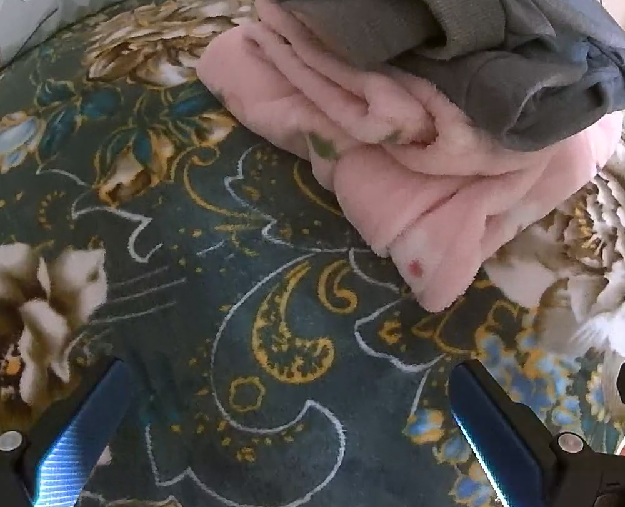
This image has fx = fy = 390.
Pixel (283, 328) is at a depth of 19 centimetres.
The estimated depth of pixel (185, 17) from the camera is 32 centimetres.
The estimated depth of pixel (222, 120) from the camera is 25 centimetres.
